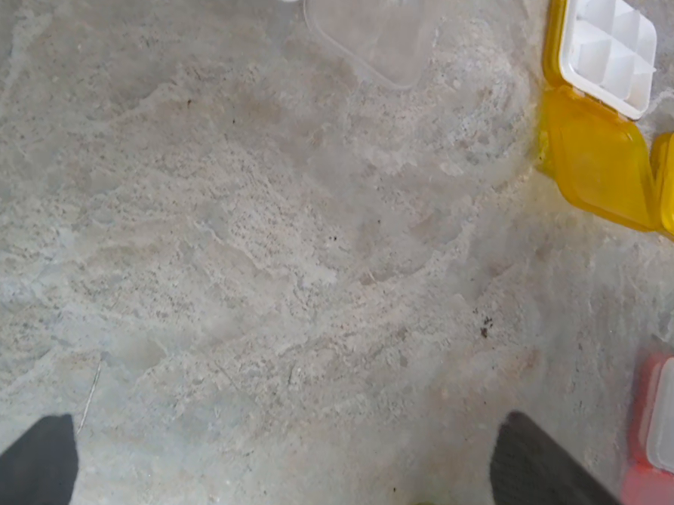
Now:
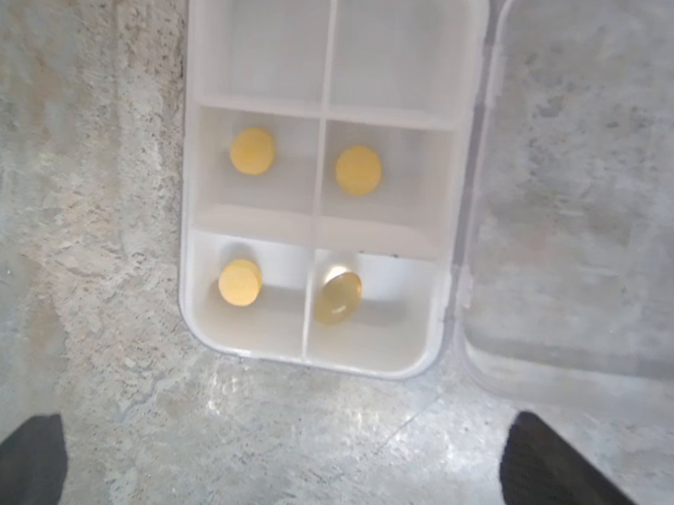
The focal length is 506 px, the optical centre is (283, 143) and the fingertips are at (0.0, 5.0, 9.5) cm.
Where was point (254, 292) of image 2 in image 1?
out of view
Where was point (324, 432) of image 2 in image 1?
[212, 44]
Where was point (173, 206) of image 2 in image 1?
out of view
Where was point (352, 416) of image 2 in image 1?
[231, 40]
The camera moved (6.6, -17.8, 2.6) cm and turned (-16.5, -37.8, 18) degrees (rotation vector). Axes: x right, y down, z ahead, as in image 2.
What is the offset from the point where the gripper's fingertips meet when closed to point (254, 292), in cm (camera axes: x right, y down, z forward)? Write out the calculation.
In image 1: out of view, so can't triangulate
Depth by eye ~ 12.9 cm
Right of the camera ~ -0.7 cm
Down from the camera ~ 3.5 cm
From the fingertips = (right, down, depth) - fingertips = (-0.7, 3.5, 12.9) - (0.0, 5.0, 9.5) = (-0.7, -1.5, 3.4) cm
Between the fingers? no
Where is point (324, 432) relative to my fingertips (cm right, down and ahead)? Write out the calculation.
In image 1: (212, 44)
Lens distortion: small
Without the rotation = (212, 44) rotated by (16.5, 37.8, -18) degrees = (516, -175)
Shift in y = -175 - 432 = -607 px
Pixels from centre = -175 - 143 = -318 px
Depth = (focal length * move down - pixels from centre * move ahead) / shift = (506 * (-17.8) - (-318) * 2.6) / (-607) = (-9006.8 - (-826.8)) / (-607) = -8180 / (-607) = 13.5 cm
Right of the camera ~ 1.1 cm
Down from the camera ~ 7.2 cm
From the fingertips = (right, down, depth) - fingertips = (1.1, 7.2, 13.5) - (0.0, 5.0, 9.5) = (1.1, 2.2, 4.0) cm
Between the fingers? no
